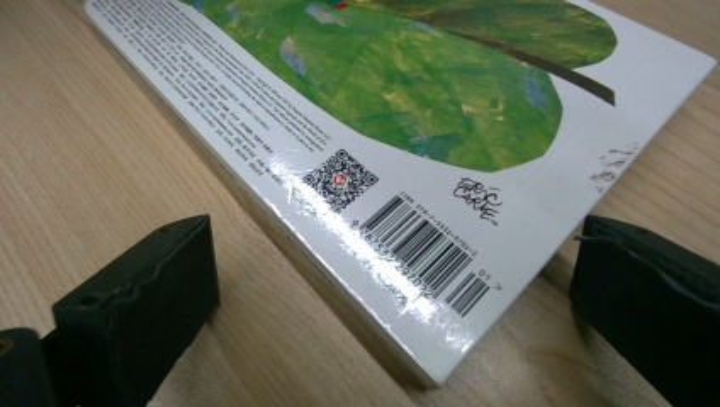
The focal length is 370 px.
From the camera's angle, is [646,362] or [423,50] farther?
[423,50]

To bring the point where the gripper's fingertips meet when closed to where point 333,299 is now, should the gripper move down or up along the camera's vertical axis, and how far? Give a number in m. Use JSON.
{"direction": "down", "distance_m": 0.019}

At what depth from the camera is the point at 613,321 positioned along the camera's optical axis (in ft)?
0.235

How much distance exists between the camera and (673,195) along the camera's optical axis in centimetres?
11.0

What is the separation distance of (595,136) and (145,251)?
0.113 m

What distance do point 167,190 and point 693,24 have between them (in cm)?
20.4

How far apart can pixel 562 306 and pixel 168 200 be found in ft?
0.380

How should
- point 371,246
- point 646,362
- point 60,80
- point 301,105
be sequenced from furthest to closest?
point 60,80 → point 301,105 → point 371,246 → point 646,362

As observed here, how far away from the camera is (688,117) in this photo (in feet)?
0.404

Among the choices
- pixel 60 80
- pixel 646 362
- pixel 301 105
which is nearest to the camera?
pixel 646 362

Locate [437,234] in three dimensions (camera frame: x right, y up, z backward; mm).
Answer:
(19, -8, -90)

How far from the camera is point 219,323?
0.095 metres

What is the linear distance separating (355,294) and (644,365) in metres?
0.056

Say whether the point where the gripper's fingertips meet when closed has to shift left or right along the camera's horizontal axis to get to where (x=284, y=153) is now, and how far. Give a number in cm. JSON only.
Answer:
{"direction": "left", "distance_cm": 3.0}

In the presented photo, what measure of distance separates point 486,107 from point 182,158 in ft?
0.314

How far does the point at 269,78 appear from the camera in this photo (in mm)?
117

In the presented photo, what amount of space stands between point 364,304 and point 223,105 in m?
0.075

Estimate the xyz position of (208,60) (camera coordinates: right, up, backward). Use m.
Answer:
(-0.051, 0.048, -0.124)

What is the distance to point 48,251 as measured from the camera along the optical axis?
106 millimetres

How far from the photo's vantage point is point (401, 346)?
0.261 ft

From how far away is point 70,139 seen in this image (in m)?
0.124

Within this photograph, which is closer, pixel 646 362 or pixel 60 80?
pixel 646 362

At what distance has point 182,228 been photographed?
76mm

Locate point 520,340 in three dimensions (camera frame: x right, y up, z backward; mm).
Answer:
(41, -34, -92)

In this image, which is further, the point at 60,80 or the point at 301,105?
the point at 60,80

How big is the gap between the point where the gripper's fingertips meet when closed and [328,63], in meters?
0.055

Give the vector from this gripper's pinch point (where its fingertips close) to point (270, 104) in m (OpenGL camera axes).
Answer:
(-0.036, 0.037, 0.000)
